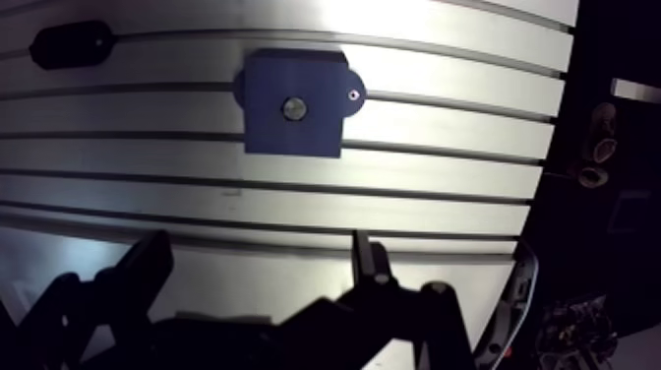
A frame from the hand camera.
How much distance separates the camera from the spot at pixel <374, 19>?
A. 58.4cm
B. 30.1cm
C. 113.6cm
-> B
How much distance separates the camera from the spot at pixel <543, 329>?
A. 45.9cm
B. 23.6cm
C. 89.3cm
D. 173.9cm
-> D
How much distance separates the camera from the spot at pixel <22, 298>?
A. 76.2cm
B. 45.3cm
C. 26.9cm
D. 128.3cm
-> B
